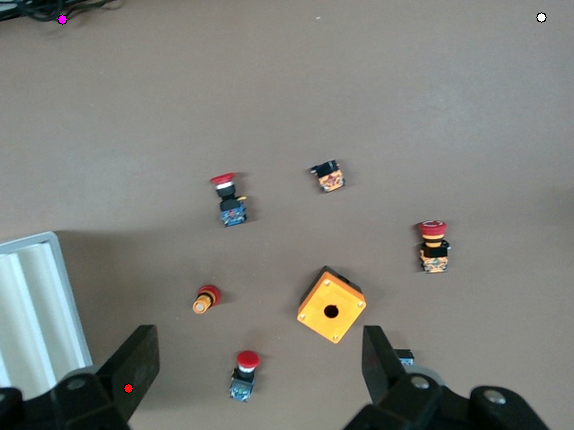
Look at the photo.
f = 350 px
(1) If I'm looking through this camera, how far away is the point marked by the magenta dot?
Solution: 0.522 metres
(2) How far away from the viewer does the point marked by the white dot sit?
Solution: 0.470 metres
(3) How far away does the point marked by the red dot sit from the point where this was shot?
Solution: 0.123 metres
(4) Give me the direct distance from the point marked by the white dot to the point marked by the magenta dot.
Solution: 0.688 metres
